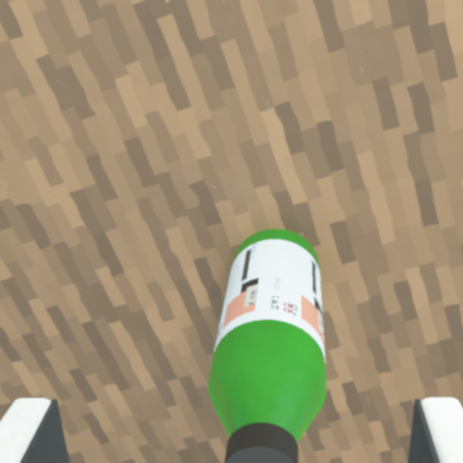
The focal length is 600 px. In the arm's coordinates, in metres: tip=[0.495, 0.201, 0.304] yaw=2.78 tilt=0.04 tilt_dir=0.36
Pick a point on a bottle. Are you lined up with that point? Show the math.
Bottle: at (269, 348)
Where the gripper would land: (275, 130)
Error right in the picture ≈ 0.001 m
Error up in the picture ≈ -0.065 m
Picture right, in the arm's axes = (cos(yaw), sin(yaw)) = (cos(2.78), sin(2.78)) = (-0.935, 0.354)
Picture up, in the arm's axes = (-sin(yaw), cos(yaw)) = (-0.354, -0.935)
Move = error right * picture right + error up * picture up = 0.001 * (-0.935, 0.354) + (-0.065) * (-0.354, -0.935) = (0.022, 0.061) m
New position = tip + move = (0.495, 0.201) + (0.022, 0.061) = (0.517, 0.262) m
Distance to move = sqrt(0.022^2 + 0.061^2) = 0.065 m
Lined up (within 0.02 m)? 0.065 >= 0.02, so no
